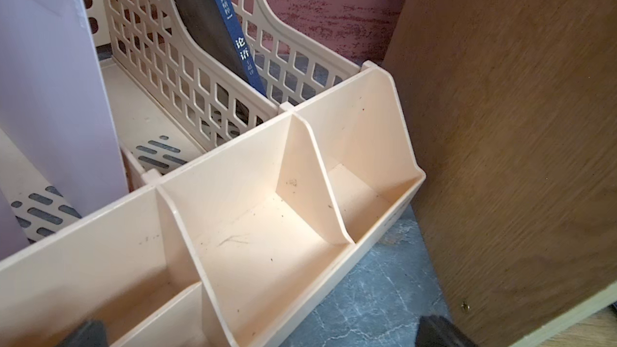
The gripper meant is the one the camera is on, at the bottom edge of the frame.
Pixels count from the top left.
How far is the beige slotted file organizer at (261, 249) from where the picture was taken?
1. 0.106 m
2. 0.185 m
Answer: 2
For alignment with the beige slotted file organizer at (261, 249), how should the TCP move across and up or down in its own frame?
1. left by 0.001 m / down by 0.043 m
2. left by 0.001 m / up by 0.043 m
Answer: 1
